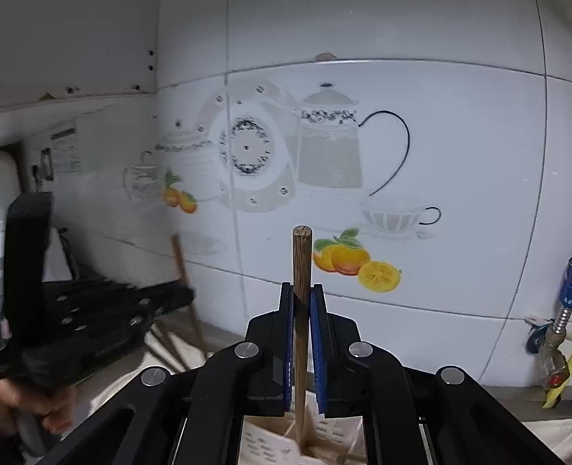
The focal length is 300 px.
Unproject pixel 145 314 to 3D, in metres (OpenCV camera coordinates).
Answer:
(-0.098, 0.058, 0.187)

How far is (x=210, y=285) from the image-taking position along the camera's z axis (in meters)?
0.42

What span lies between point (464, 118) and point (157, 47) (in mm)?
385

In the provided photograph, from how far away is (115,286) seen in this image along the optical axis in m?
0.22

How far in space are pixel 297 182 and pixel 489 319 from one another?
0.26 m

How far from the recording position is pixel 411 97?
229 millimetres

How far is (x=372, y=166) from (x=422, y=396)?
23.4 centimetres

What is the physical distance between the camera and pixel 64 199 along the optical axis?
58.7cm

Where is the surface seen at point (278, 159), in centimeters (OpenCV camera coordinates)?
(-0.8, -7.6, 30.8)

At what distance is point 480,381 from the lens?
0.941 feet

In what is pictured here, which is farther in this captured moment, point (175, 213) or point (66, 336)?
point (175, 213)

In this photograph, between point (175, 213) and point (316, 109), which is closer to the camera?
point (316, 109)

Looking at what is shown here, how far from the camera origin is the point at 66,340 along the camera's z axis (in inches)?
5.21

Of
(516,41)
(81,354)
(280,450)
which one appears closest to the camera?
(81,354)

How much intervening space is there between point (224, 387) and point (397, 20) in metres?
0.29

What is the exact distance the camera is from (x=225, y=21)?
27.5 centimetres

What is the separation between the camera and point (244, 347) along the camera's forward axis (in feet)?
0.27

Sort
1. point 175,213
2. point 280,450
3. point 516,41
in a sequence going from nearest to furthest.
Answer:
1. point 516,41
2. point 280,450
3. point 175,213

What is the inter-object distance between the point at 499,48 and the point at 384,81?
0.12 m

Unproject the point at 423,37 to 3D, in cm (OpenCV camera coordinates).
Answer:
(12.0, -17.1, 20.2)

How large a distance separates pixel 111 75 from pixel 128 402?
0.36 metres

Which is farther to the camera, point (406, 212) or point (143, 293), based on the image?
point (406, 212)

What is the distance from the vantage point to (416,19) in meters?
0.20
